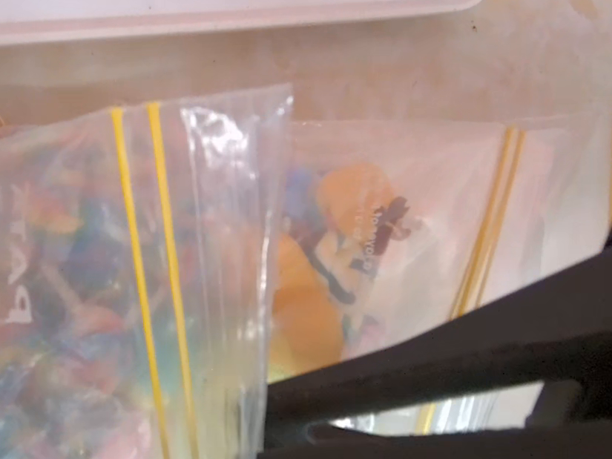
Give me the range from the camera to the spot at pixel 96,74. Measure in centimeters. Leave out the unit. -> 16.6
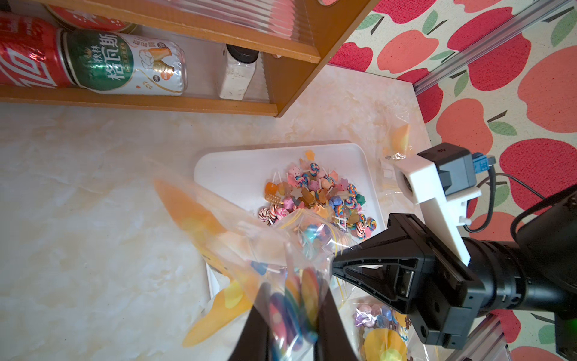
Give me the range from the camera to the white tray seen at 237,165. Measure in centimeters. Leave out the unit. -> 34.4
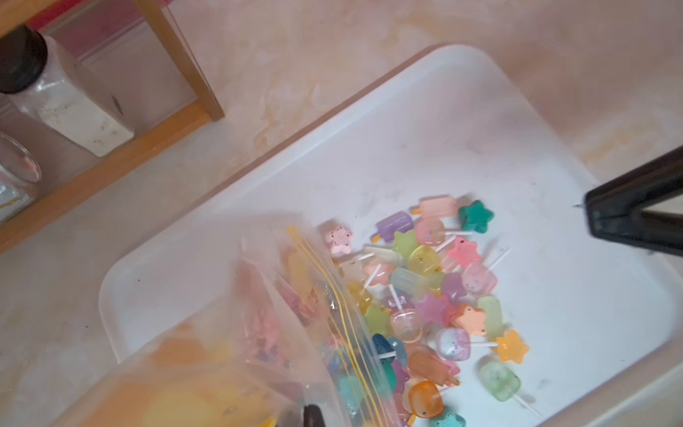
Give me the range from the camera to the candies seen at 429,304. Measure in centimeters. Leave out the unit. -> 25.9
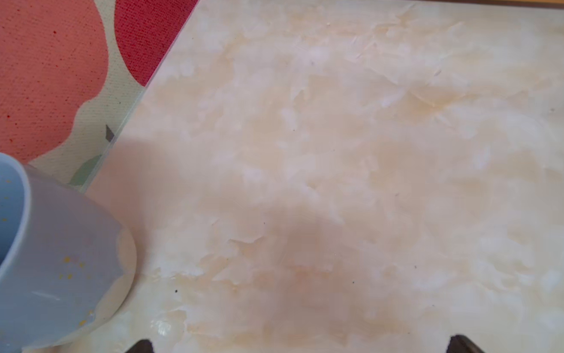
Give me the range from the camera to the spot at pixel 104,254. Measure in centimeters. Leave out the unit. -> 17.6
